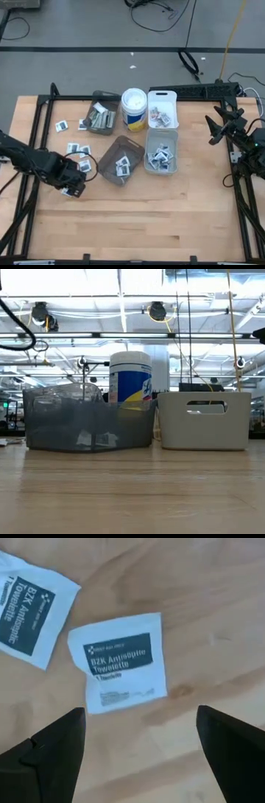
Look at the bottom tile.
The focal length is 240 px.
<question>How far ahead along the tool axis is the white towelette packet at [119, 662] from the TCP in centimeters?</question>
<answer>3.3 centimeters.</answer>
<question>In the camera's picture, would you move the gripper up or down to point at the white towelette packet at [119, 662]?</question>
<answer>It has to go up to point at the white towelette packet at [119, 662].</answer>
